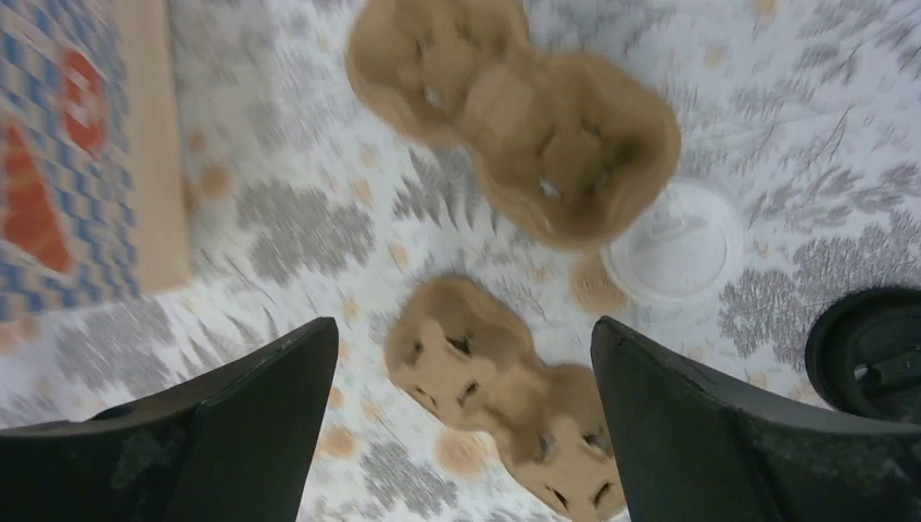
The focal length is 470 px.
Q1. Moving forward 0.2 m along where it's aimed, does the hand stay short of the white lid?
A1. No.

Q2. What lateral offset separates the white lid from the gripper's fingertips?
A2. 0.139 m right.

